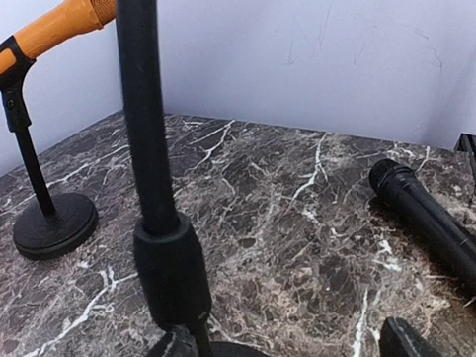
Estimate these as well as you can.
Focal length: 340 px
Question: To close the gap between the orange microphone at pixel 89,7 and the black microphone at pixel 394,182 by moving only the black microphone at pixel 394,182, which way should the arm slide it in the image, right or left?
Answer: left

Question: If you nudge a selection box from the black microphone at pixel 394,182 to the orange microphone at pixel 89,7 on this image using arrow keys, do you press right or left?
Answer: left

